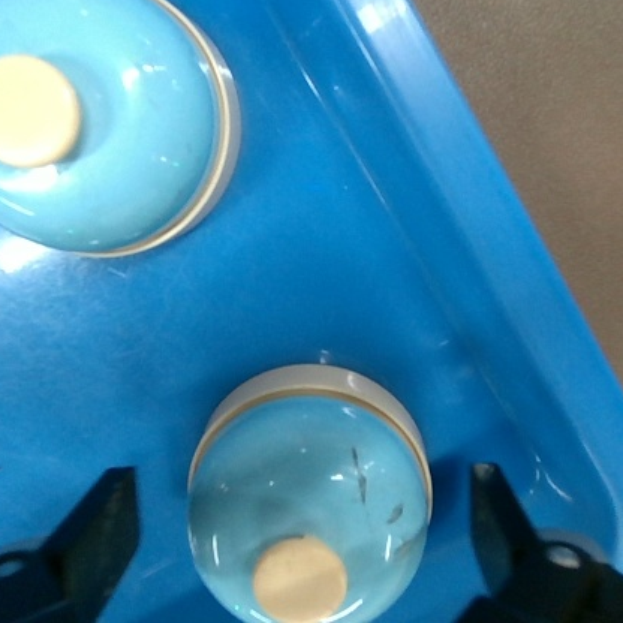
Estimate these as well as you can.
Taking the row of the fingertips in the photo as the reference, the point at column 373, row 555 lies below it.
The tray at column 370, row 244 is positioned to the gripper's right.
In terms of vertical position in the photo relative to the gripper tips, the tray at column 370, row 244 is further up.
